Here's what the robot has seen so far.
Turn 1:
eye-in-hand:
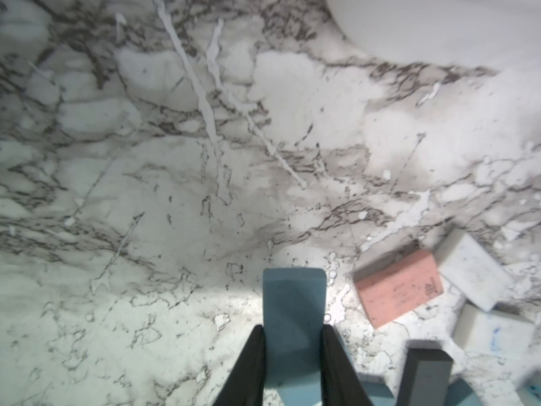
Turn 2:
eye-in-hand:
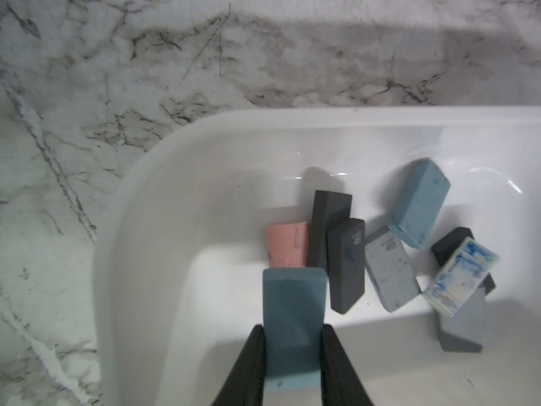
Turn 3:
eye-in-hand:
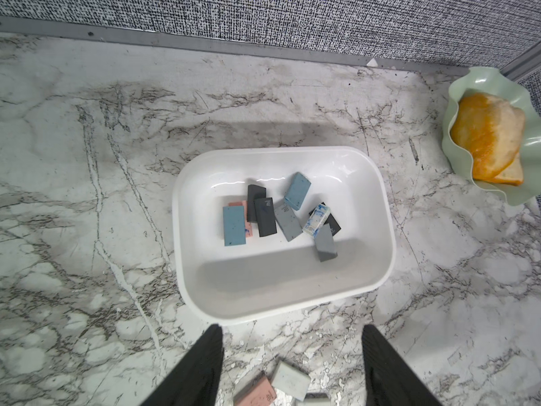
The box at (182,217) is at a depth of 22.9 cm.
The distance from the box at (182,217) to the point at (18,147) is 19.0 cm.
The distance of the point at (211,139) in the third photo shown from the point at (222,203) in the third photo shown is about 8.1 cm.
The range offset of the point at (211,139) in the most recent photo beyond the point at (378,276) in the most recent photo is 4.8 cm.
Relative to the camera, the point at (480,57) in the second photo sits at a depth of 13.1 cm.
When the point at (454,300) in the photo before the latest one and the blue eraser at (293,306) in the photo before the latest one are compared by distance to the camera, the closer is the blue eraser at (293,306) in the photo before the latest one.
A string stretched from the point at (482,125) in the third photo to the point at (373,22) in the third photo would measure 22.5 cm.
